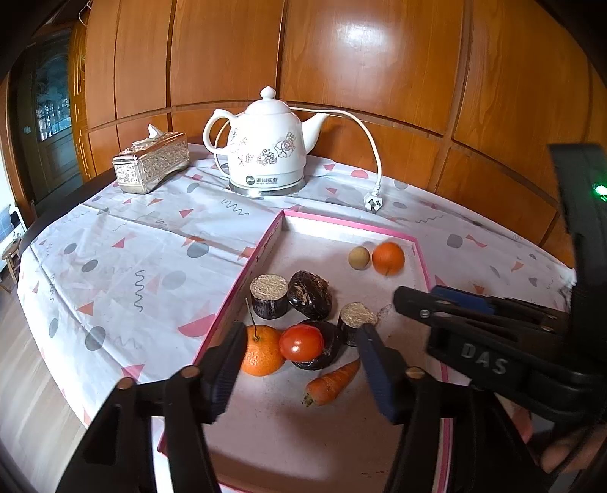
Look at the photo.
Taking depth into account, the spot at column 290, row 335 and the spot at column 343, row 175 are 40.6 centimetres apart.
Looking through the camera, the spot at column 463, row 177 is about 40.7 centimetres away.
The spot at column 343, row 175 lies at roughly 46.7 centimetres from the camera.
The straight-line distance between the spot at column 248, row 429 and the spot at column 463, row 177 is 57.9 centimetres.
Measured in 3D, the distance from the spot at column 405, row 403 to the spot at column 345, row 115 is 51.4 centimetres.
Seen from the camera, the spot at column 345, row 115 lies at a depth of 41.9 centimetres.
